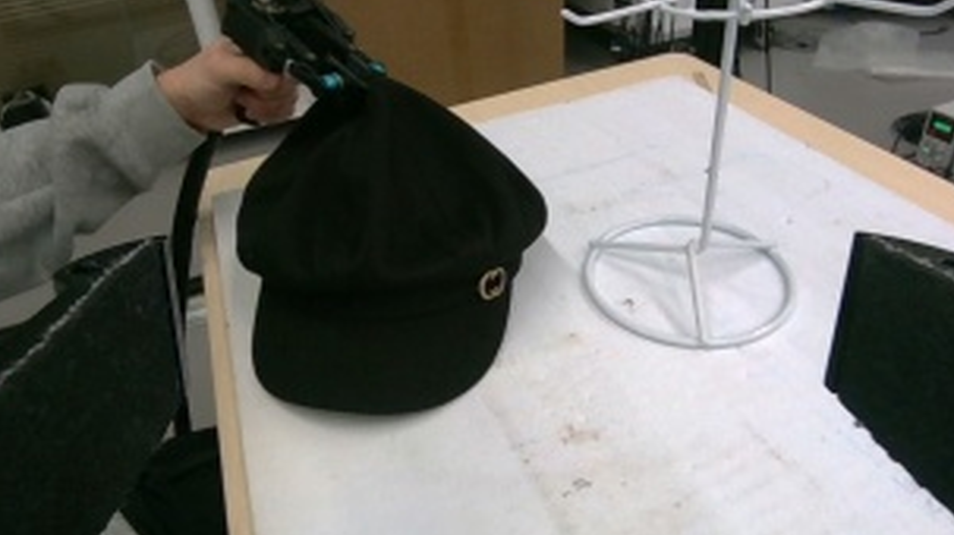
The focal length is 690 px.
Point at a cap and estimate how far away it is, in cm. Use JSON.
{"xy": [391, 265], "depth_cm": 39.7}
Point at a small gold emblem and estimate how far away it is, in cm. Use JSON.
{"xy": [492, 284], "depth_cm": 42.7}
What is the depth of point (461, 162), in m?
0.461
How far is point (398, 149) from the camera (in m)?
0.451
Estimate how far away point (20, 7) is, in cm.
240.0
